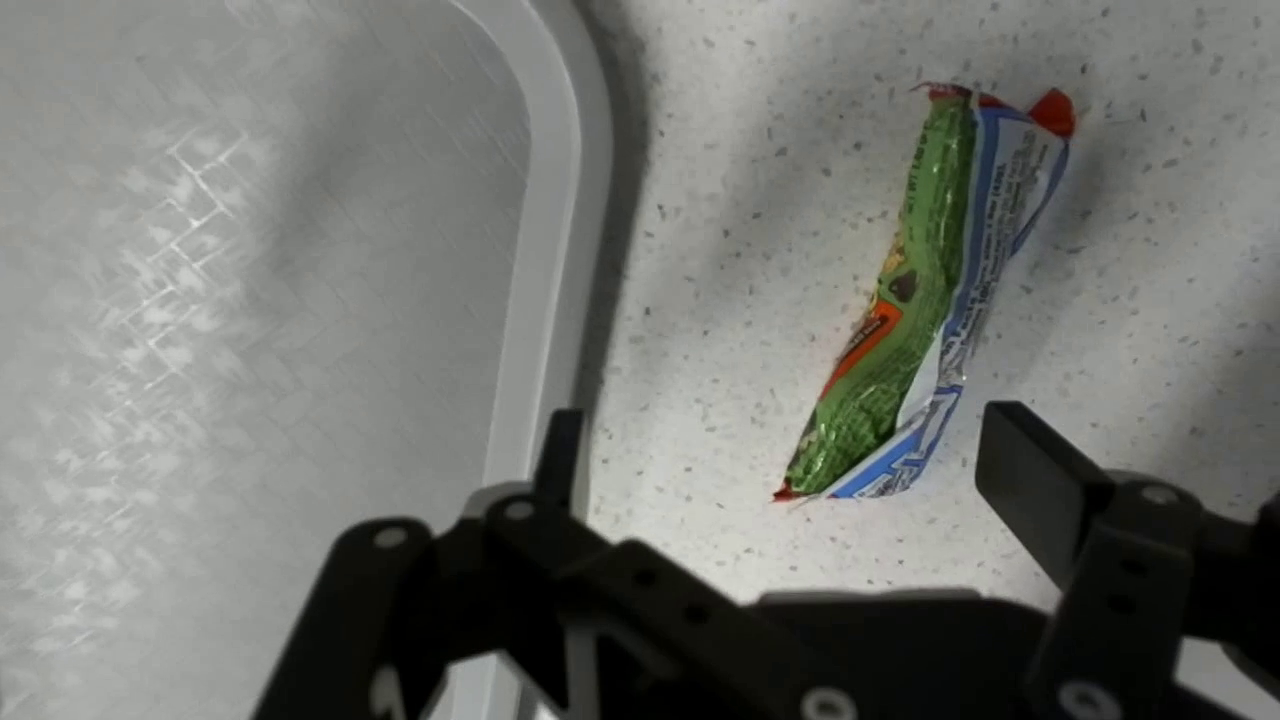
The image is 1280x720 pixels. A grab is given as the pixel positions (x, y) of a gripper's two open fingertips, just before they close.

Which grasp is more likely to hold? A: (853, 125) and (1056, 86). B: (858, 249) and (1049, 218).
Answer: B

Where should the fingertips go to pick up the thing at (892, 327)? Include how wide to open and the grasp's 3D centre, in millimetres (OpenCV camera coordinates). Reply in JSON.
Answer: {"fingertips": [[840, 294], [982, 345]], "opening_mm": 48, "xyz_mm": [76, -9, 209]}

